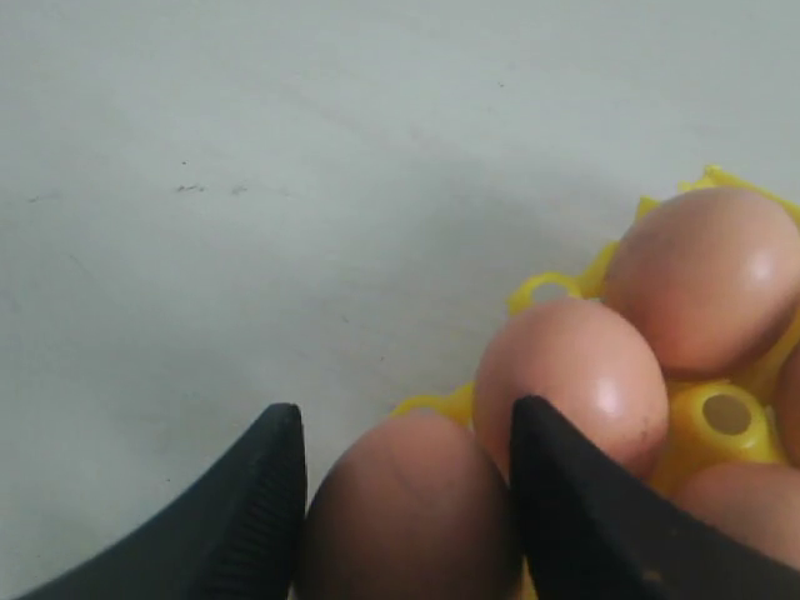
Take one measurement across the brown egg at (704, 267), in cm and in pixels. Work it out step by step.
Physical size: about 3.8 cm
Edges: (653, 209), (772, 344)
Size in pixels = sqrt((772 - 653)^2 + (344 - 209)^2) = 180 px
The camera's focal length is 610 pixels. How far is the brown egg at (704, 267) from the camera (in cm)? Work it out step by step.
Depth = focal length * physical size / size in pixels = 610 * 3.8 / 180 = 12.9 cm
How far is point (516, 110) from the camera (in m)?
0.26
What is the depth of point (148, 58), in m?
0.33
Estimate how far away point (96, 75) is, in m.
0.33
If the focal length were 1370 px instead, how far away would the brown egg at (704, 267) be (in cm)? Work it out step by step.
Depth = focal length * physical size / size in pixels = 1370 * 3.8 / 180 = 28.9 cm
